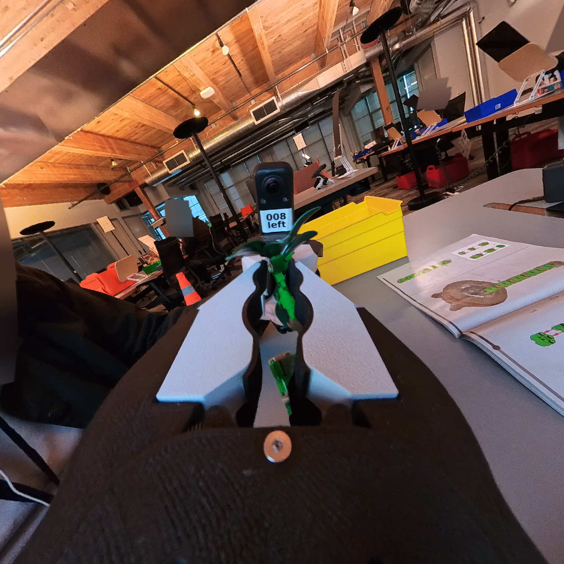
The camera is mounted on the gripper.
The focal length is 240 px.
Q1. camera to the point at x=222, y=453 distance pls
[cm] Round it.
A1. 5 cm

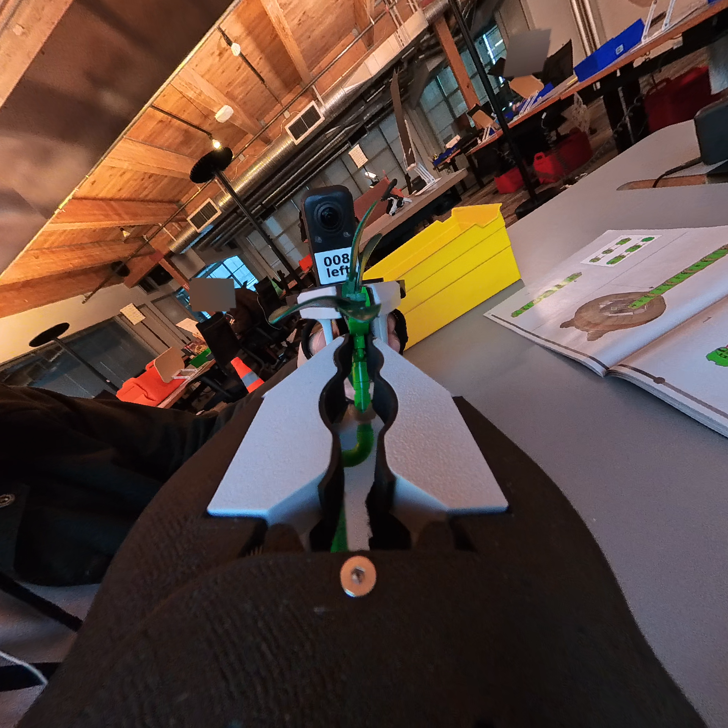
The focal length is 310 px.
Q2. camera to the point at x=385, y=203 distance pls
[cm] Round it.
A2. 239 cm

